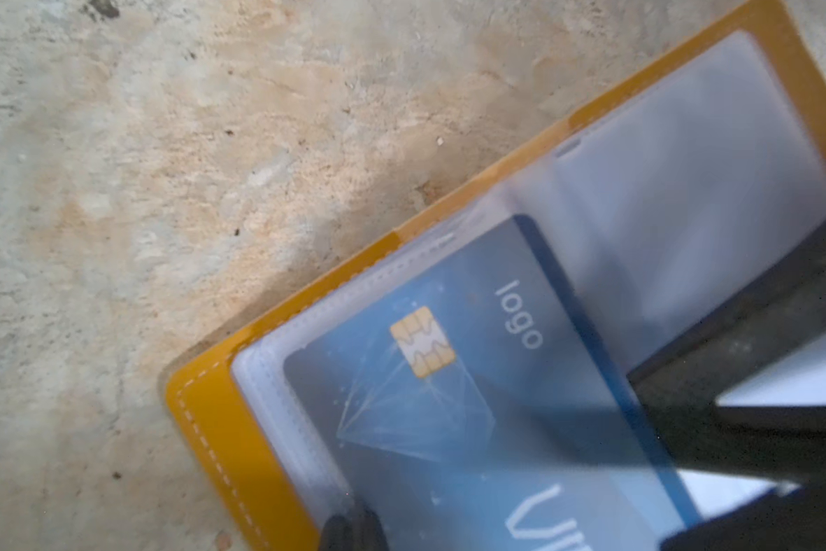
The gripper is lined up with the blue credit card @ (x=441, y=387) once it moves 20 mm to the right and 23 mm up.
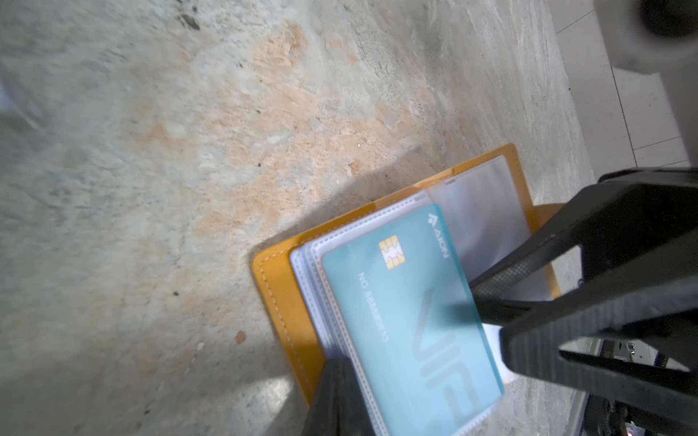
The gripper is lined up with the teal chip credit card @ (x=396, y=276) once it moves 24 mm to the right and 31 mm up.
